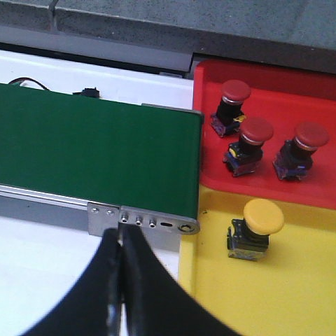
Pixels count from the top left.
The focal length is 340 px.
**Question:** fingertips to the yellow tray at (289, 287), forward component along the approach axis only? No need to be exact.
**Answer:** Around 20 centimeters to go.

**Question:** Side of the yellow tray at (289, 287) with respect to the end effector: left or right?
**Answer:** I'd say right.

